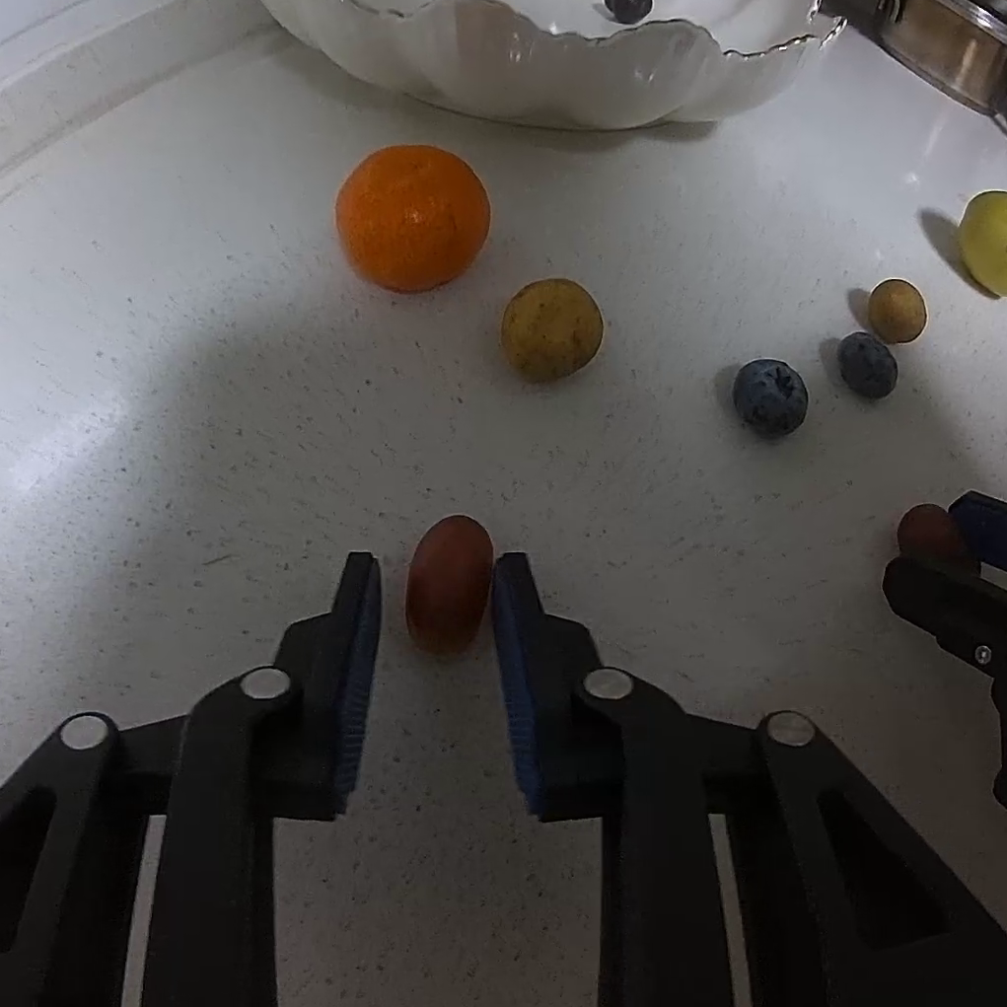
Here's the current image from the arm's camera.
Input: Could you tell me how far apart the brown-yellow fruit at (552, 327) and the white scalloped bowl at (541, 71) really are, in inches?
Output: Measured point to point, the brown-yellow fruit at (552, 327) and the white scalloped bowl at (541, 71) are 4 inches apart.
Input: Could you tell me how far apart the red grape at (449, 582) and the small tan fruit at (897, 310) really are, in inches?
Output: Measured point to point, the red grape at (449, 582) and the small tan fruit at (897, 310) are 7 inches apart.
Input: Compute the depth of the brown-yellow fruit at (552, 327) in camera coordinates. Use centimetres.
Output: Along the camera's viewing axis, the brown-yellow fruit at (552, 327) is 15 centimetres out.
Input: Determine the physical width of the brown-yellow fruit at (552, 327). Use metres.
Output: The estimated width of the brown-yellow fruit at (552, 327) is 0.03 metres.
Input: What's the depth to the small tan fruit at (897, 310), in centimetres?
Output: From the lens, the small tan fruit at (897, 310) is about 16 centimetres away.
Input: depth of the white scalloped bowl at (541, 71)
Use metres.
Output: In camera coordinates, the white scalloped bowl at (541, 71) has a depth of 0.17 metres.
